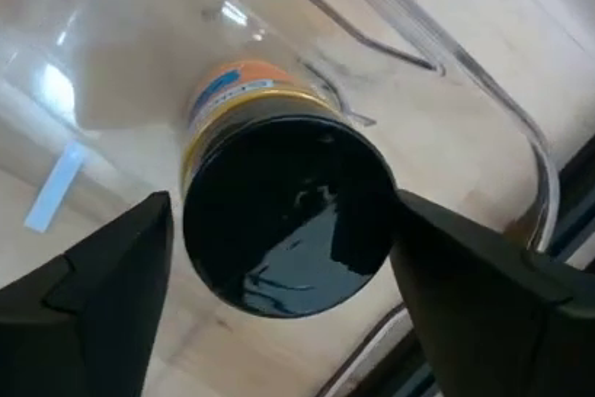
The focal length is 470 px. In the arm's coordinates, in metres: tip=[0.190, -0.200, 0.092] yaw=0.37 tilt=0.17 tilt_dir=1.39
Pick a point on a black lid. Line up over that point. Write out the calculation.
Black lid: pixel (288, 224)
Where the gripper would land: (290, 219)
Offset right in the picture ≈ -0.002 m
Offset up in the picture ≈ 0.002 m
Picture right, in the arm's axes = (cos(yaw), sin(yaw)) = (cos(0.37), sin(0.37)) = (0.932, 0.362)
Picture up, in the arm's axes = (-sin(yaw), cos(yaw)) = (-0.362, 0.932)
Move = offset right · picture right + offset up · picture up = -0.002 · (0.932, 0.362) + 0.002 · (-0.362, 0.932) = (-0.003, 0.001) m
Goal = tip + move = (0.190, -0.200) + (-0.003, 0.001) = (0.187, -0.199) m
Distance to move = √((-0.003)² + 0.001²) = 0.003 m
Lined up to begin with (within 0.02 m)? 0.003 < 0.02, so yes
